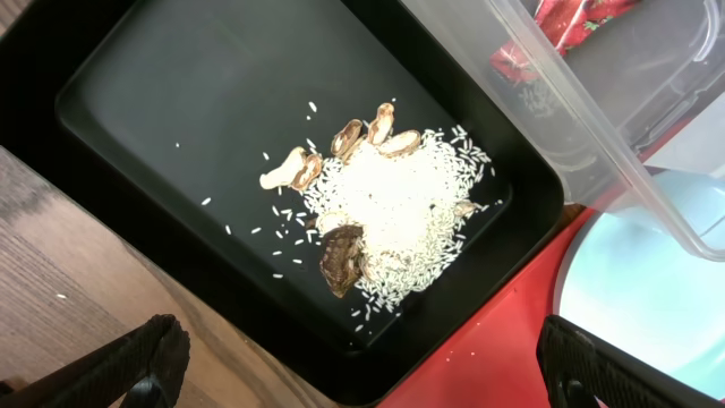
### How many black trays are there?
One

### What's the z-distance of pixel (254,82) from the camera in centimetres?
21.9

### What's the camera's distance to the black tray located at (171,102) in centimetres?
21.6

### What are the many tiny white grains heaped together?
Uncooked white rice

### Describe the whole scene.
A black tray holding a heap of white rice and several brown, dried-looking pieces sits on a wooden surface. To the right are a clear plastic container, a red surface and a pale blue round item. Two dark gripper fingers reach in from the bottom corners.

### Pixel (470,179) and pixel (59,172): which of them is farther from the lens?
pixel (470,179)

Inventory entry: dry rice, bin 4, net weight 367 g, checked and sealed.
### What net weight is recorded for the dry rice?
The recorded net weight is 367 g.

